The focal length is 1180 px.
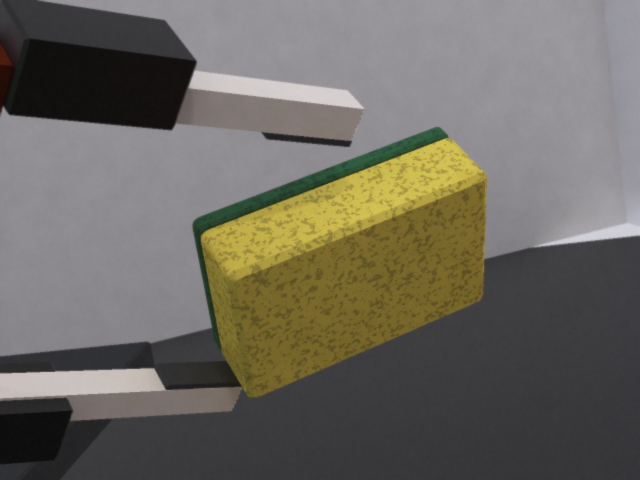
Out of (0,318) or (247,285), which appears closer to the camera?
(247,285)

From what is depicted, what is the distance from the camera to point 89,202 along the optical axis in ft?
12.681

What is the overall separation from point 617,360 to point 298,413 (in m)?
0.861

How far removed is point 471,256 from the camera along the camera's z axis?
15.68 inches

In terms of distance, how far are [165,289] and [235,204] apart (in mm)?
3658

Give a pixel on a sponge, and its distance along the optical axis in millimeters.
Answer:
(343,259), 369 millimeters

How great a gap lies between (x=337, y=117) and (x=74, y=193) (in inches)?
141.39

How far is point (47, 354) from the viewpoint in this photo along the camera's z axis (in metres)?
1.045

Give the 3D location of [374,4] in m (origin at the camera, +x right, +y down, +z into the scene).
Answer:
(0.187, -0.809, 4.071)

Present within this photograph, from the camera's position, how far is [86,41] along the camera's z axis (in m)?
0.288

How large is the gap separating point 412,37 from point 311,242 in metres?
3.854

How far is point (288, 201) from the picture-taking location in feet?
1.227

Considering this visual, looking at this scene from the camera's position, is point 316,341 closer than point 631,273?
Yes

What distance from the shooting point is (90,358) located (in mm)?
1013

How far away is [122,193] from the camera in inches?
153.36

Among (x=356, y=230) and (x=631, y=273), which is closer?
(x=356, y=230)

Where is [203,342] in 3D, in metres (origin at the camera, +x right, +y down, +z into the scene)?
(-0.385, 0.339, 3.918)

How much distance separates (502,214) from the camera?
4363 mm
